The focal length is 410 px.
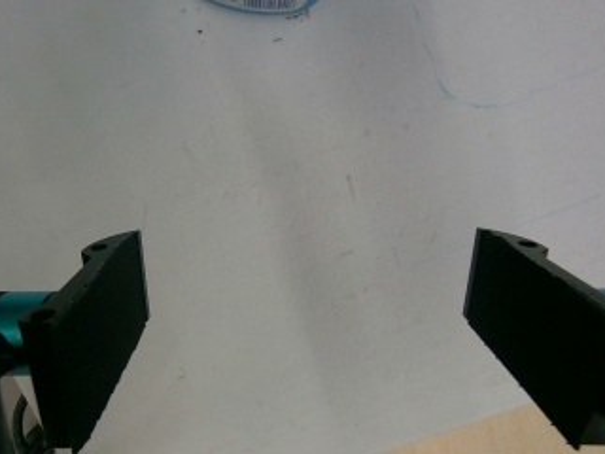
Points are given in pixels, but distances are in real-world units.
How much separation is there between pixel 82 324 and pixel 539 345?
8.6 cm

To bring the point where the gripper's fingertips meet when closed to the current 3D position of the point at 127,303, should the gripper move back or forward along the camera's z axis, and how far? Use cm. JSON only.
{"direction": "back", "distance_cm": 2.2}

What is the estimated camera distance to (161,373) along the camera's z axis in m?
0.250

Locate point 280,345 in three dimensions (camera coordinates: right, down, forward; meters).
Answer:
(-0.014, 0.073, 0.255)

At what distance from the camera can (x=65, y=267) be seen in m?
0.229

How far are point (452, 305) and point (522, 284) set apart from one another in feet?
0.604

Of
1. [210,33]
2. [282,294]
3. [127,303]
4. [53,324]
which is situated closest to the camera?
[53,324]

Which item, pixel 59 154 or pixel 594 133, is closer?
pixel 59 154

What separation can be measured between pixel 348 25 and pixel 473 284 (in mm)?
164

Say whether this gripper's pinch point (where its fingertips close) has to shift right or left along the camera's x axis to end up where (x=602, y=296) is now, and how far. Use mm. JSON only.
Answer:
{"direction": "right", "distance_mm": 54}

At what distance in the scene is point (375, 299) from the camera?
257 mm

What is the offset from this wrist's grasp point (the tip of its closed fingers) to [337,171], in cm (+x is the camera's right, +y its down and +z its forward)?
(2.2, -3.8, 12.4)

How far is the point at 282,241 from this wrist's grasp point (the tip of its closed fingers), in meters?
0.129

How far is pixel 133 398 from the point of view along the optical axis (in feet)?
0.823

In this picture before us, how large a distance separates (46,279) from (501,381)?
11.52 inches

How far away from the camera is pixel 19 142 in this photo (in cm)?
21.2

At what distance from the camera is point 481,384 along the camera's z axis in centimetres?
27.8

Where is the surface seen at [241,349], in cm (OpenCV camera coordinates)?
(-3.8, 7.6, 25.3)

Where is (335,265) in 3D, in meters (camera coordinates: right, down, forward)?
(0.019, 0.023, 0.249)

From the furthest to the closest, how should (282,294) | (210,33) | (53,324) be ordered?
(282,294), (210,33), (53,324)

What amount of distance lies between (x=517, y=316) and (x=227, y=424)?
0.224 m

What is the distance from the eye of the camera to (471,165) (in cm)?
24.6

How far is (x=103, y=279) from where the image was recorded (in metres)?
0.078

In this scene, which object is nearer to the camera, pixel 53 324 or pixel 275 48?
pixel 53 324

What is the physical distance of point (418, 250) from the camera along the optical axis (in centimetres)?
25.3

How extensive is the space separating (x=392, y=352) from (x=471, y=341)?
0.051 m

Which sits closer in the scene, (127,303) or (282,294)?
(127,303)
